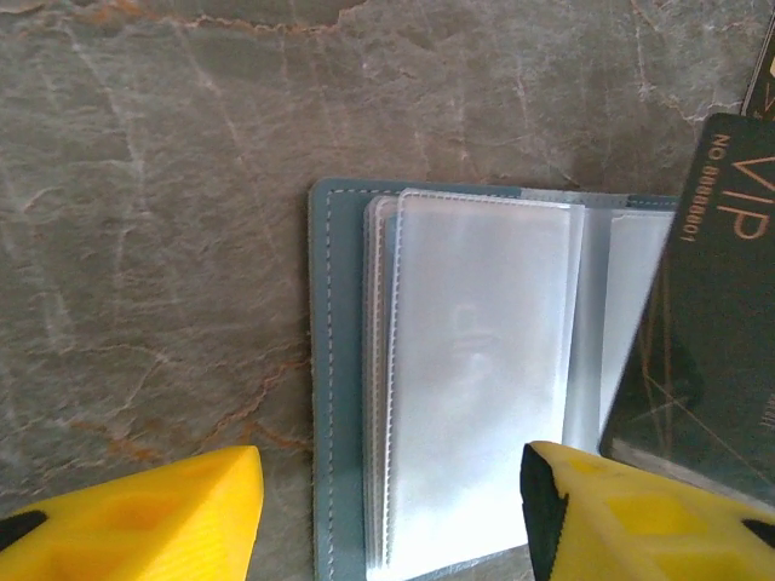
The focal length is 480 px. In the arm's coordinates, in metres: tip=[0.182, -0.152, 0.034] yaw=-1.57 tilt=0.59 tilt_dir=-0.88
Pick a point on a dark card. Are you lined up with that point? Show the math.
Dark card: pixel (693, 416)
Where the gripper would land: (345, 430)
Gap right in the image ≈ 0.074 m
Gap up in the image ≈ 0.002 m
Image right, in the arm's axes = (cos(yaw), sin(yaw)) = (cos(-1.57), sin(-1.57)) = (0.001, -1.000)
Image up, in the arm's axes = (-sin(yaw), cos(yaw)) = (1.000, 0.001)
Move = gap right × image right + gap up × image up = 0.074 × (0.001, -1.000) + 0.002 × (1.000, 0.001) = (0.002, -0.074) m
New position = tip + move = (0.182, -0.152) + (0.002, -0.074) = (0.184, -0.226) m
Distance to move = √(0.002² + (-0.074)²) = 0.074 m
Lined up (within 0.02 m)? 0.074 ≥ 0.02, so no
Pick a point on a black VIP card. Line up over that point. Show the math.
Black VIP card: pixel (755, 97)
Where the gripper would land: (345, 430)
Gap right in the image ≈ 0.166 m
Gap up in the image ≈ 0.097 m
Image right, in the arm's axes = (cos(yaw), sin(yaw)) = (cos(-1.57), sin(-1.57)) = (0.001, -1.000)
Image up, in the arm's axes = (-sin(yaw), cos(yaw)) = (1.000, 0.001)
Move = gap right × image right + gap up × image up = 0.166 × (0.001, -1.000) + 0.097 × (1.000, 0.001) = (0.097, -0.166) m
New position = tip + move = (0.182, -0.152) + (0.097, -0.166) = (0.279, -0.318) m
Distance to move = √(0.097² + (-0.166)²) = 0.192 m
Lined up already (within 0.02 m)? 0.192 ≥ 0.02, so no
